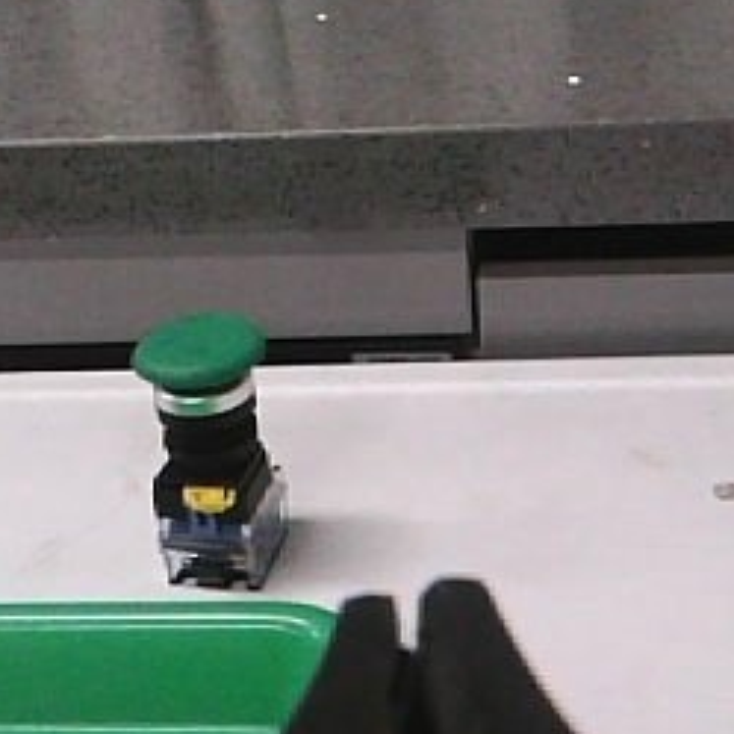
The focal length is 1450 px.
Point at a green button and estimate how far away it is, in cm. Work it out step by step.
Location: (190, 352)
Opposite edges: (134, 353), (263, 353)
Apparent size = 263 - 134 = 129 px
Real size ≈ 3.8 cm
Distance = focal length * real size / apparent size = 1450 * 3.8 / 129 = 42.7 cm
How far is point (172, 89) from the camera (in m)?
0.575
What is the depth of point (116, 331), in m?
0.577
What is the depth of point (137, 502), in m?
0.489
